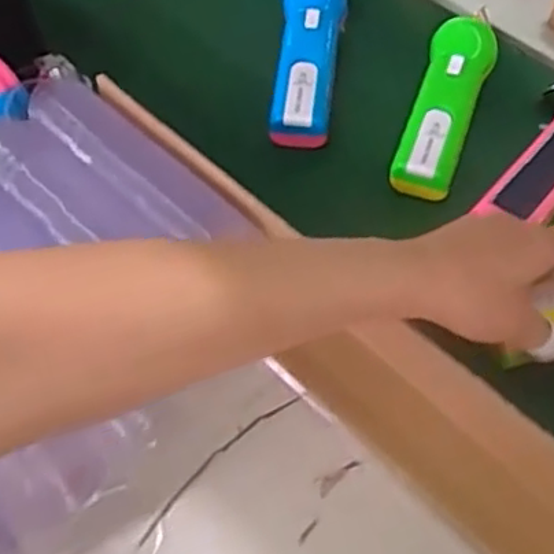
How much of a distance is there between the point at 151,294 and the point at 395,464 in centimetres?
17.9

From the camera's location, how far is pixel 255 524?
413 mm

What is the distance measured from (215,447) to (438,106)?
0.28m

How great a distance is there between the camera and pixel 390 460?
0.43 meters

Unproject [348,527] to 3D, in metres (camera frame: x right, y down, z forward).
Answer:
(0.038, 0.125, 0.408)

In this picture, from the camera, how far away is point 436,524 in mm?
406

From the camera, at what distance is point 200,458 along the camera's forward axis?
0.43 m

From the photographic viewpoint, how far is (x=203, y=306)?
1.071 ft

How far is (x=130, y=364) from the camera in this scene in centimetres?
31.3

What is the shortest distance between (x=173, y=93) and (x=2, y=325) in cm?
54.4

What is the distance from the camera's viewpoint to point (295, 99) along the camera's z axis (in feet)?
1.82

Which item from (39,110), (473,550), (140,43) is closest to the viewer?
(473,550)

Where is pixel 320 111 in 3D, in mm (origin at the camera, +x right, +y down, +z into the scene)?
(31, -119, 548)

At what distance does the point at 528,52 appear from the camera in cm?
62.5

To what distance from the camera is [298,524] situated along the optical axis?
1.347 ft

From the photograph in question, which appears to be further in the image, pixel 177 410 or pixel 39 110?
pixel 39 110

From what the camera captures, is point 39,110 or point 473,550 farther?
point 39,110

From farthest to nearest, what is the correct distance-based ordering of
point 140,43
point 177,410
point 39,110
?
point 140,43, point 39,110, point 177,410

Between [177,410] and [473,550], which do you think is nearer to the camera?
[473,550]

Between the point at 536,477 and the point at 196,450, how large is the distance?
0.580 feet

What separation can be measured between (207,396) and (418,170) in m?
0.20

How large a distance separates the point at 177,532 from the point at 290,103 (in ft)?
0.96

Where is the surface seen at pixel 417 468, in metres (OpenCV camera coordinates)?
(0.076, 0.100, 0.420)
